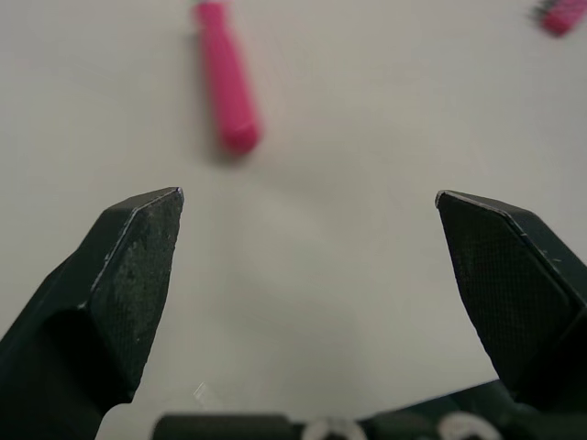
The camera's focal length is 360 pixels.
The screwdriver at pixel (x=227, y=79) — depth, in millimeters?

183 millimeters

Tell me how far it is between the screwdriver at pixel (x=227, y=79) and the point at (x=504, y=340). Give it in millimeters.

166 millimeters

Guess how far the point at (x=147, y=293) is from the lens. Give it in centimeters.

7 centimeters

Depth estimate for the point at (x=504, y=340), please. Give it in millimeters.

68 millimeters

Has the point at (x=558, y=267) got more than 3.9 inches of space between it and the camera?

no

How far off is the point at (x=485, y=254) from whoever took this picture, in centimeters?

7 centimeters

